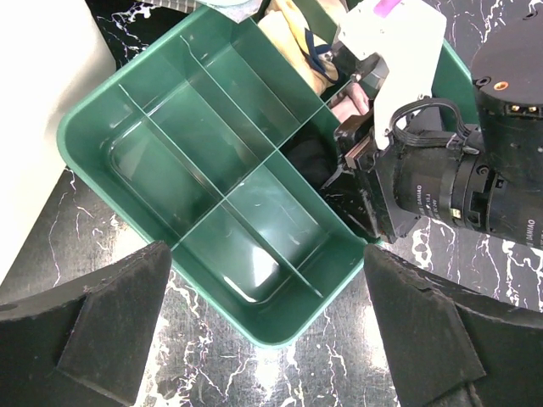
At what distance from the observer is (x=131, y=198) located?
0.939ft

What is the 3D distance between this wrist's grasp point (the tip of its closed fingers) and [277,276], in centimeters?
19.7

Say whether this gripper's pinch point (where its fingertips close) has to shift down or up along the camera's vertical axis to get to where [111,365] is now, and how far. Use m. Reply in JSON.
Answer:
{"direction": "down", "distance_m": 0.027}

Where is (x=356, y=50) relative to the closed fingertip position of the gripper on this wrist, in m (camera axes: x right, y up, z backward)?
(0.048, 0.105, -0.031)

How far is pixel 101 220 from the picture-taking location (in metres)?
0.304

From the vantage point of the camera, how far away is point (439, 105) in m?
0.204

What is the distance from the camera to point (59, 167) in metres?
0.288

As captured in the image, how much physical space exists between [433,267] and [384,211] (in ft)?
0.677

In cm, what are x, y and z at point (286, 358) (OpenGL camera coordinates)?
(1.4, -15.8, -34.3)

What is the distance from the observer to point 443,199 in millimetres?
190

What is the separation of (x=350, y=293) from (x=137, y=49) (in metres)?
0.330

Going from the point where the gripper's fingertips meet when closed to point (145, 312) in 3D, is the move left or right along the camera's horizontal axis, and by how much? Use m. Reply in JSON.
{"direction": "left", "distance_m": 0.044}

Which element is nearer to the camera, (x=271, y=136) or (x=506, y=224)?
(x=506, y=224)

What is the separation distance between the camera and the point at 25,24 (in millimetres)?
170

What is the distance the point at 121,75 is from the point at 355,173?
0.178 m

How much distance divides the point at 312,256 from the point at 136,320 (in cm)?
24.7

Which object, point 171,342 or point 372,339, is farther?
point 372,339

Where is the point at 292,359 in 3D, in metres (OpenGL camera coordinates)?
(0.020, -0.160, -0.344)

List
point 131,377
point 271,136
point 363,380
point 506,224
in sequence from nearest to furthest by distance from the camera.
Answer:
point 131,377, point 506,224, point 271,136, point 363,380

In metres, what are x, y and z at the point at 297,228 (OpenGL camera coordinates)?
(0.025, -0.023, -0.342)

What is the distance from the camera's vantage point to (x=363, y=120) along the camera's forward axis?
0.686ft

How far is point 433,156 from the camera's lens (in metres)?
0.197

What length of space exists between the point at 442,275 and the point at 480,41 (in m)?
0.295

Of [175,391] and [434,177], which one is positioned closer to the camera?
[434,177]

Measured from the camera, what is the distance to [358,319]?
1.191ft

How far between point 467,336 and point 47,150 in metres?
0.292

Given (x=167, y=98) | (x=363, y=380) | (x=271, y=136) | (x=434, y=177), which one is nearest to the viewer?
(x=434, y=177)
